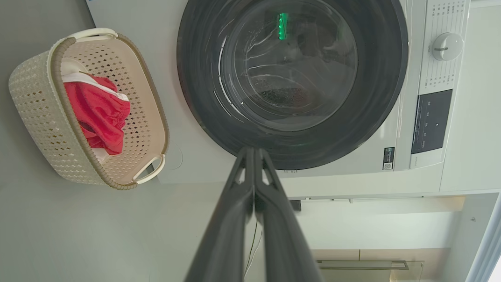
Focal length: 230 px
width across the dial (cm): 6
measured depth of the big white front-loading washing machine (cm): 48
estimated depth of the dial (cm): 45
